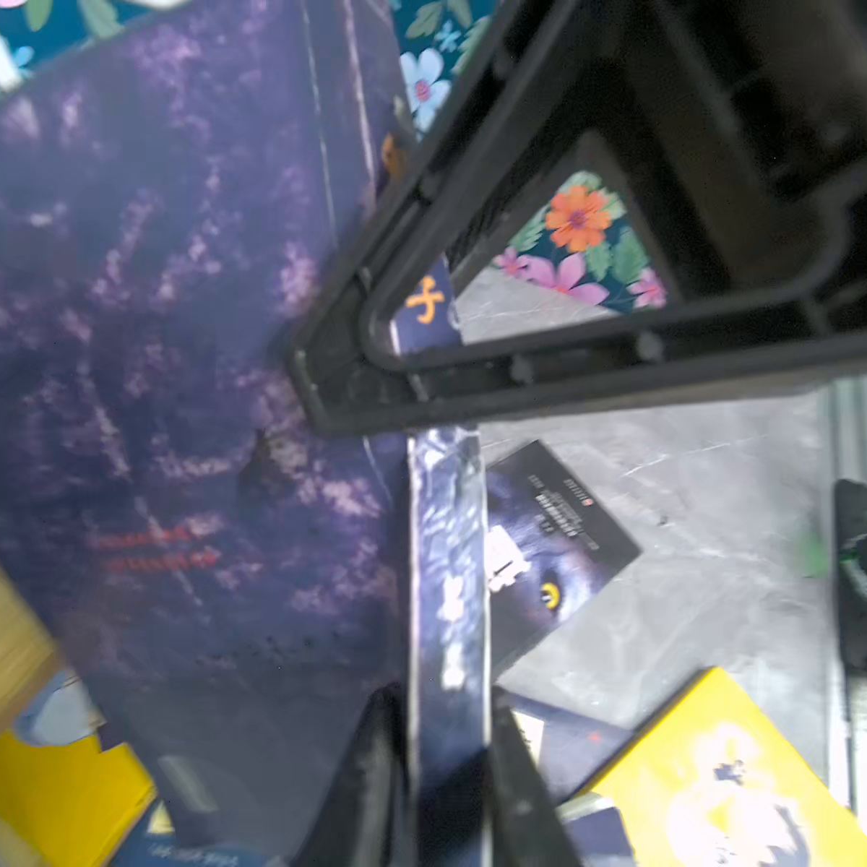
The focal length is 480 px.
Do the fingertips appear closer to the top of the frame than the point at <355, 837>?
yes
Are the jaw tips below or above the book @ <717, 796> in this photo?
above
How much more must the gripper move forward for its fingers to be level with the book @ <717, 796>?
14.1 centimetres
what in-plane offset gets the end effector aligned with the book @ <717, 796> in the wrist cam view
19.8 centimetres to the right, 28.9 centimetres down
